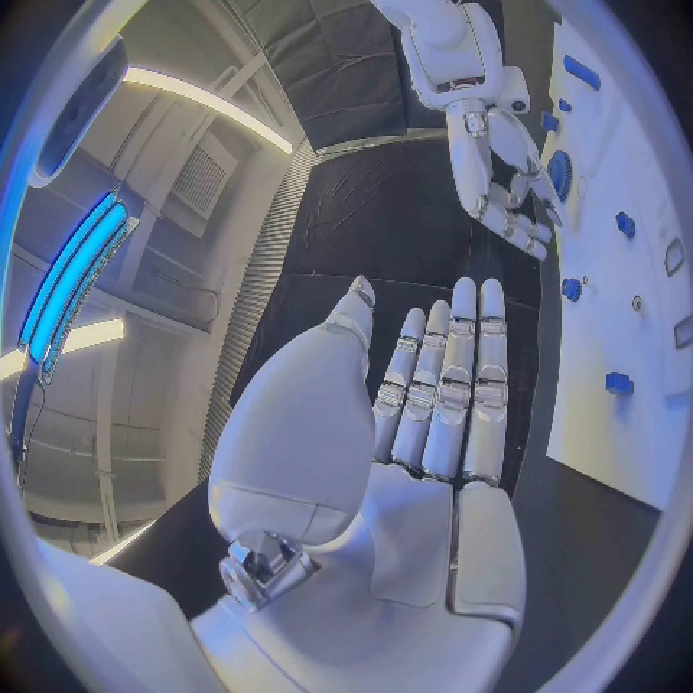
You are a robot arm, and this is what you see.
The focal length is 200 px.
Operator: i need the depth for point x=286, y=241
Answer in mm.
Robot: 1200 mm
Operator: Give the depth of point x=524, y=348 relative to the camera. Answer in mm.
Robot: 524 mm
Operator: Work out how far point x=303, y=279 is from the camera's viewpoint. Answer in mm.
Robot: 1043 mm
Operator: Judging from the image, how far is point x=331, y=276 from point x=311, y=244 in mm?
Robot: 266 mm
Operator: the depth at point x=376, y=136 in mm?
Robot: 1008 mm
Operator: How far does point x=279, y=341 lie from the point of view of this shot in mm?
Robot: 1031 mm
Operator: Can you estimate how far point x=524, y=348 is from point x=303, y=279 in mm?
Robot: 1057 mm
